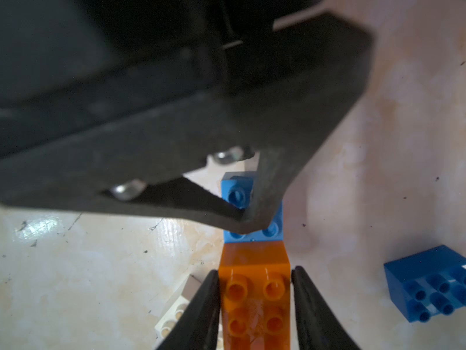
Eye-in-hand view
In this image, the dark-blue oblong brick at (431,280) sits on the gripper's right.
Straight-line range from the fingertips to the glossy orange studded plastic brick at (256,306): 1.0 centimetres.
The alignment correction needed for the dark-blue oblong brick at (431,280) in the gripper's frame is 11.9 centimetres to the right and 3.6 centimetres down.
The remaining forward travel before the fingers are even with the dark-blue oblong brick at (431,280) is 2.7 centimetres.
